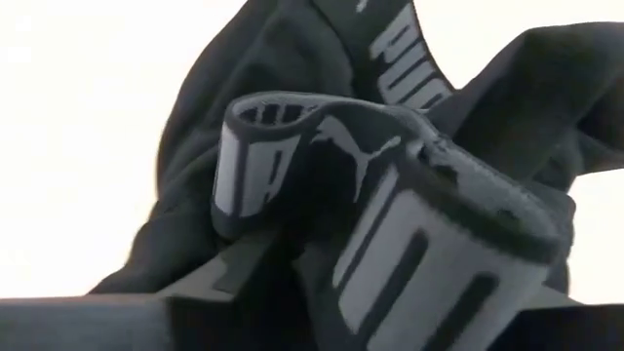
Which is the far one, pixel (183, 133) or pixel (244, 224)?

Pixel (183, 133).

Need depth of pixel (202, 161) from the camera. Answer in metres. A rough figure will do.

0.11 metres.

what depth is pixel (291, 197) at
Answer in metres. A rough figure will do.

0.09 metres.

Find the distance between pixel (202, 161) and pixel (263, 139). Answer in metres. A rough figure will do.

0.04 metres.

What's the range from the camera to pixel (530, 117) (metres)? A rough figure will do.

0.11 metres.

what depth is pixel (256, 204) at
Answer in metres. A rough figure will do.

0.09 metres.

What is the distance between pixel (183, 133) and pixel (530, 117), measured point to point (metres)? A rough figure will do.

0.12 metres.

